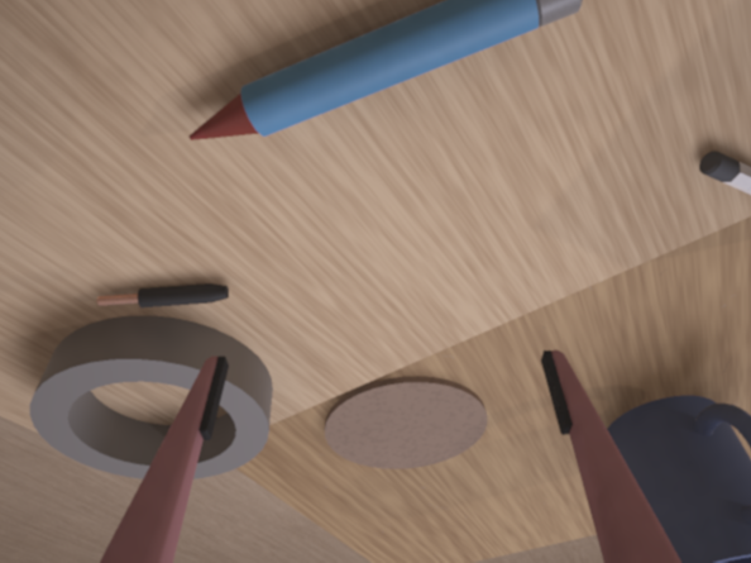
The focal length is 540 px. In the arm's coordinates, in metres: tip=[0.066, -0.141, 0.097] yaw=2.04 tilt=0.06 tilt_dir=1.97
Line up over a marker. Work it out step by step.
Marker: at (403, 49)
Where the gripper would land: (369, 196)
Error right in the image ~ 0.011 m
Error up in the image ~ 0.061 m
Image right, in the arm's axes = (cos(yaw), sin(yaw)) = (cos(2.04), sin(2.04)) = (-0.452, 0.892)
Image up, in the arm's axes = (-sin(yaw), cos(yaw)) = (-0.892, -0.452)
Move = error right * image right + error up * image up = 0.011 * (-0.452, 0.892) + 0.061 * (-0.892, -0.452) = (-0.059, -0.018) m
New position = tip + move = (0.066, -0.141) + (-0.059, -0.018) = (0.007, -0.159) m
Distance to move = sqrt((-0.059)**2 + (-0.018)**2) = 0.062 m
Lined up before the move (within 0.02 m)? 0.062 >= 0.02, so no
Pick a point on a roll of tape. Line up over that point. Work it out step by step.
Roll of tape: at (148, 361)
Where the gripper would land: (369, 196)
Error right in the image ~ -0.096 m
Error up in the image ~ -0.058 m
Image right, in the arm's axes = (cos(yaw), sin(yaw)) = (cos(2.04), sin(2.04)) = (-0.452, 0.892)
Image up, in the arm's axes = (-sin(yaw), cos(yaw)) = (-0.892, -0.452)
Move = error right * image right + error up * image up = -0.096 * (-0.452, 0.892) + (-0.058) * (-0.892, -0.452) = (0.095, -0.059) m
New position = tip + move = (0.066, -0.141) + (0.095, -0.059) = (0.161, -0.200) m
Distance to move = sqrt(0.095**2 + (-0.059)**2) = 0.112 m
Lined up before the move (within 0.02 m)? 0.112 >= 0.02, so no
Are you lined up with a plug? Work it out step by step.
Plug: at (170, 295)
Where the gripper would land: (369, 196)
Error right in the image ~ -0.084 m
Error up in the image ~ -0.038 m
Image right, in the arm's axes = (cos(yaw), sin(yaw)) = (cos(2.04), sin(2.04)) = (-0.452, 0.892)
Image up, in the arm's axes = (-sin(yaw), cos(yaw)) = (-0.892, -0.452)
Move = error right * image right + error up * image up = -0.084 * (-0.452, 0.892) + (-0.038) * (-0.892, -0.452) = (0.072, -0.058) m
New position = tip + move = (0.066, -0.141) + (0.072, -0.058) = (0.138, -0.199) m
Distance to move = sqrt(0.072**2 + (-0.058)**2) = 0.092 m
Lined up (within 0.02 m)? 0.092 >= 0.02, so no
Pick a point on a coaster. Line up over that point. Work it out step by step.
Coaster: at (405, 423)
Where the gripper would land: (369, 196)
Error right in the image ~ 0.013 m
Error up in the image ~ -0.158 m
Image right, in the arm's axes = (cos(yaw), sin(yaw)) = (cos(2.04), sin(2.04)) = (-0.452, 0.892)
Image up, in the arm's axes = (-sin(yaw), cos(yaw)) = (-0.892, -0.452)
Move = error right * image right + error up * image up = 0.013 * (-0.452, 0.892) + (-0.158) * (-0.892, -0.452) = (0.135, 0.083) m
New position = tip + move = (0.066, -0.141) + (0.135, 0.083) = (0.201, -0.058) m
Distance to move = sqrt(0.135**2 + 0.083**2) = 0.158 m
Lined up before the move (within 0.02 m)? 0.158 >= 0.02, so no
